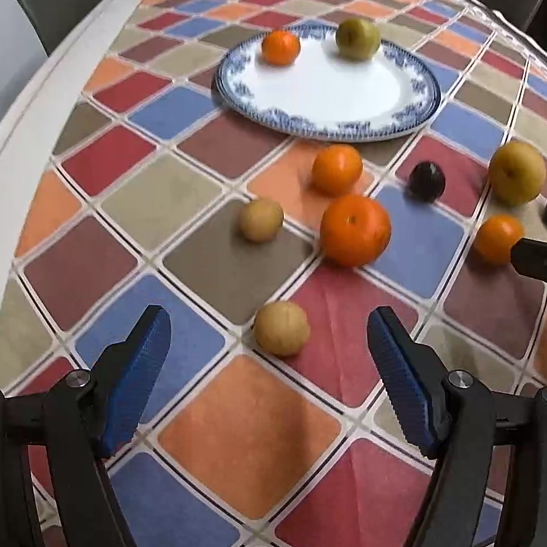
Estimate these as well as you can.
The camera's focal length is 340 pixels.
Input: How much distance lies between the orange at (355, 229) and the tan fruit at (280, 323), point to point? Roughly is fine.
Output: 0.06 m.
Input: which is nearer, the blue-and-white plate at (327, 96) or the tan fruit at (280, 323)
Output: The tan fruit.
Input: How much distance separates the camera from the tangerine at (280, 48)? Roughly is fine.
Output: 0.31 m.
Input: Looking at the picture, what's the actual width of the orange at (355, 229)? Roughly is fine.
Output: 0.04 m.
Input: How wide should I open the fingers to get around the tan fruit at (280, 323)? Roughly is fine.
Output: 0.03 m.
Input: I want to know how far the orange at (355, 229) is from the camera. Roughly is fine.
Output: 0.18 m.
